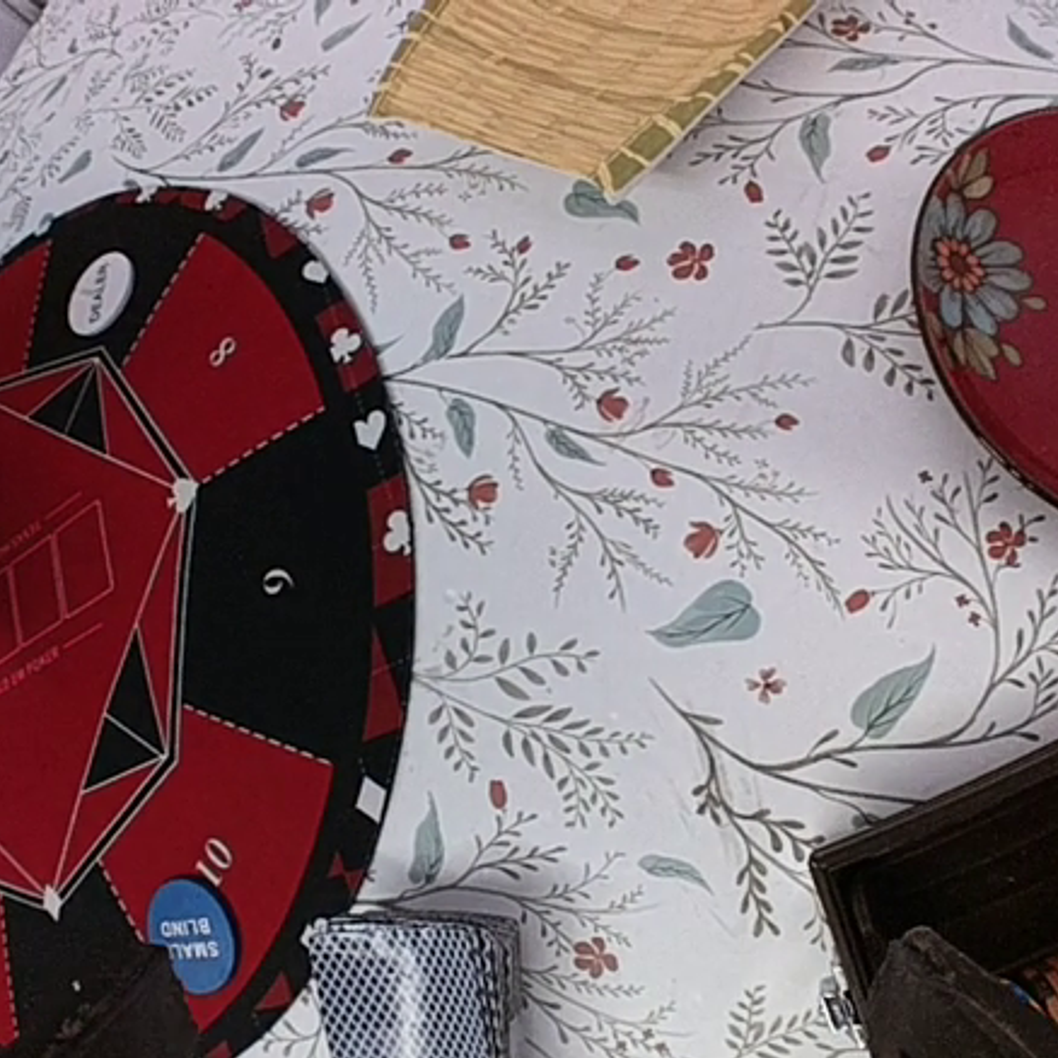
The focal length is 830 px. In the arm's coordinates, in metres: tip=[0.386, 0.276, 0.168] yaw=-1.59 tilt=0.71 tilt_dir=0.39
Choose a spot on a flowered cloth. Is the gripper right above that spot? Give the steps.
Flowered cloth: pixel (711, 605)
Spot straight below the gripper: (698, 841)
Error right in the image ≈ 0.008 m
Error up in the image ≈ 0.072 m
Image right, in the arm's axes = (cos(yaw), sin(yaw)) = (cos(-1.59), sin(-1.59)) = (-0.019, -1.000)
Image up, in the arm's axes = (-sin(yaw), cos(yaw)) = (1.000, -0.019)
Move = error right × image right + error up × image up = 0.008 × (-0.019, -1.000) + 0.072 × (1.000, -0.019) = (0.072, -0.009) m
New position = tip + move = (0.386, 0.276) + (0.072, -0.009) = (0.458, 0.267) m
Distance to move = √(0.072² + (-0.009)²) = 0.073 m
Lined up (within 0.02 m)? 0.073 ≥ 0.02, so no
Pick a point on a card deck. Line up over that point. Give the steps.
Card deck: pixel (421, 1027)
Spot straight below the gripper: (698, 841)
Error right in the image ≈ -0.081 m
Error up in the image ≈ -0.058 m
Image right, in the arm's axes = (cos(yaw), sin(yaw)) = (cos(-1.59), sin(-1.59)) = (-0.019, -1.000)
Image up, in the arm's axes = (-sin(yaw), cos(yaw)) = (1.000, -0.019)
Move = error right × image right + error up × image up = -0.081 × (-0.019, -1.000) + (-0.058) × (1.000, -0.019) = (-0.056, 0.082) m
New position = tip + move = (0.386, 0.276) + (-0.056, 0.082) = (0.330, 0.358) m
Distance to move = √((-0.056)² + 0.082²) = 0.099 m
Lined up before moving (within 0.02 m)? 0.099 ≥ 0.02, so no
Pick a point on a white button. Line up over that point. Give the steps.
White button: pixel (100, 293)
Spot straight below the gripper: (698, 841)
Error right in the image ≈ -0.278 m
Error up in the image ≈ 0.255 m
Image right, in the arm's axes = (cos(yaw), sin(yaw)) = (cos(-1.59), sin(-1.59)) = (-0.019, -1.000)
Image up, in the arm's axes = (-sin(yaw), cos(yaw)) = (1.000, -0.019)
Move = error right × image right + error up × image up = -0.278 × (-0.019, -1.000) + 0.255 × (1.000, -0.019) = (0.260, 0.273) m
New position = tip + move = (0.386, 0.276) + (0.260, 0.273) = (0.646, 0.549) m
Distance to move = √(0.260² + 0.273²) = 0.377 m
Lined up before moving (within 0.02 m)? 0.377 ≥ 0.02, so no
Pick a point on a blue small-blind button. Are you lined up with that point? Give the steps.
Blue small-blind button: pixel (192, 936)
Spot straight below the gripper: (698, 841)
Error right in the image ≈ -0.195 m
Error up in the image ≈ -0.047 m
Image right, in the arm's axes = (cos(yaw), sin(yaw)) = (cos(-1.59), sin(-1.59)) = (-0.019, -1.000)
Image up, in the arm's axes = (-sin(yaw), cos(yaw)) = (1.000, -0.019)
Move = error right × image right + error up × image up = -0.195 × (-0.019, -1.000) + (-0.047) × (1.000, -0.019) = (-0.043, 0.196) m
New position = tip + move = (0.386, 0.276) + (-0.043, 0.196) = (0.343, 0.472) m
Distance to move = √((-0.043)² + 0.196²) = 0.201 m
Lined up (within 0.02 m)? 0.201 ≥ 0.02, so no
